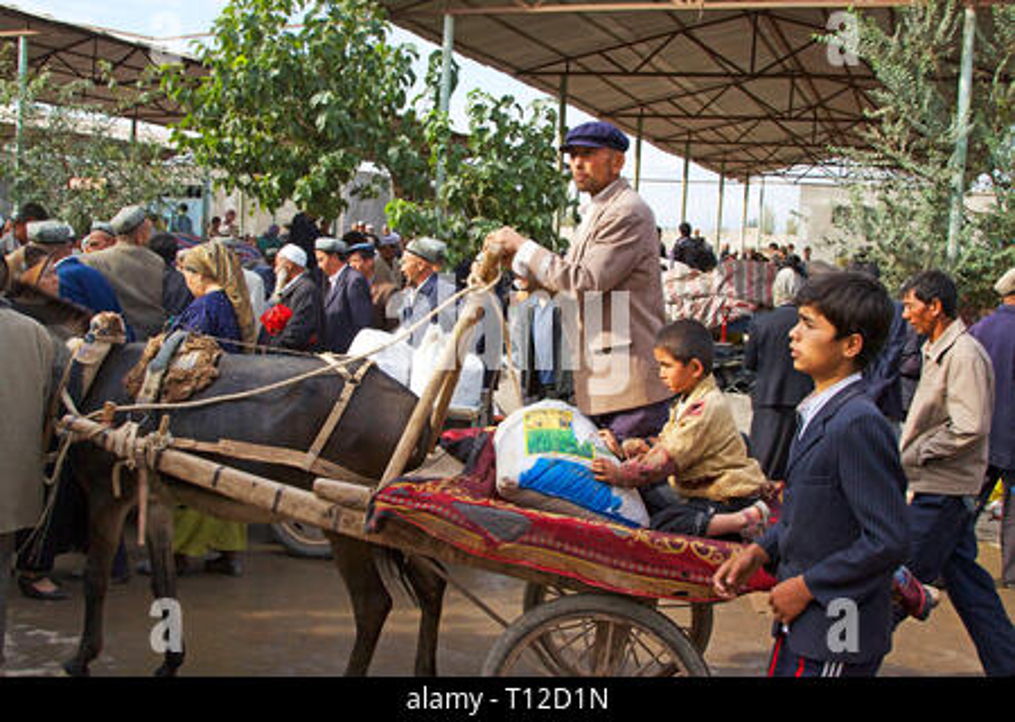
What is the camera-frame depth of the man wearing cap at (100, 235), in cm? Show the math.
Edge pixels: (82, 240), (115, 240)
Actual span across the line of sight ~ 25.0 cm
Span in pixels = 115 - 82 = 33 px
Focal length ~ 950 px
Distance = focal length * actual span / span in pixels = 950 * 25.0 / 33 = 719.7 cm
